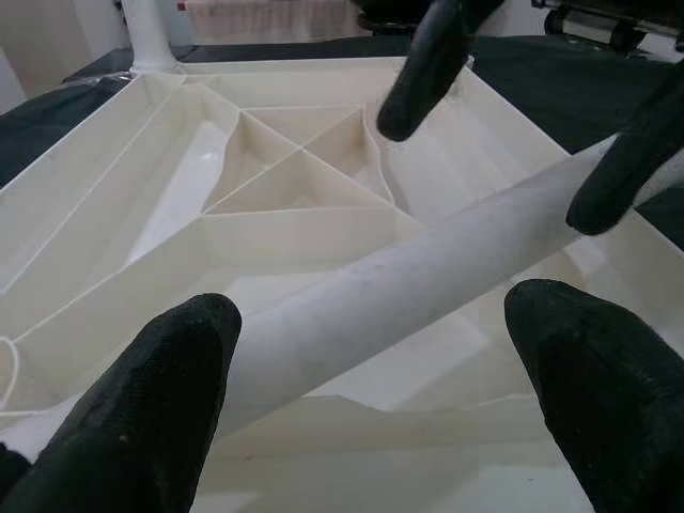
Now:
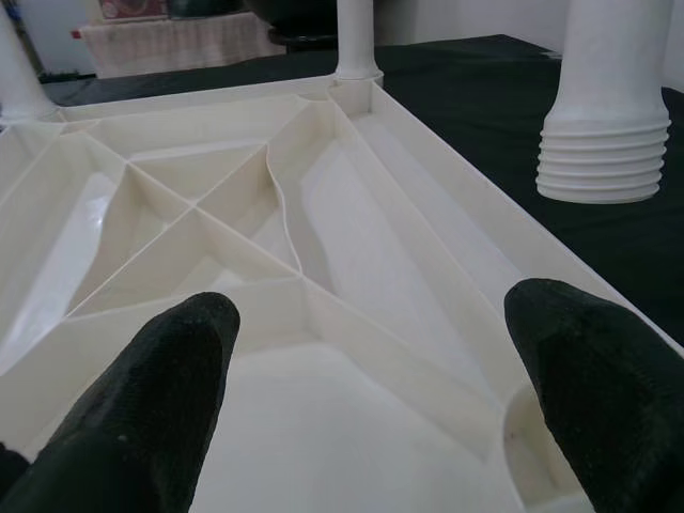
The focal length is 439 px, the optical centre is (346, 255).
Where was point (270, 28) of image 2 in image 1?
[361, 13]
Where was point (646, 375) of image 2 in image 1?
on the gripper
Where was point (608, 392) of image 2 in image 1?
on the gripper
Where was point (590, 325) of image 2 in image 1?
on the gripper
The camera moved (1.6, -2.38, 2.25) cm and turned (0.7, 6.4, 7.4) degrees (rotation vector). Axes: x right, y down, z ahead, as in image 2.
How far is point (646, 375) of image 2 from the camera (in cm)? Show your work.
Match in image 1: it moves with the camera, so can't triangulate
Estimated depth ≈ 6.4 cm
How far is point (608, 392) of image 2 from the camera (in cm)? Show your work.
Match in image 1: it moves with the camera, so can't triangulate
Estimated depth ≈ 6.9 cm
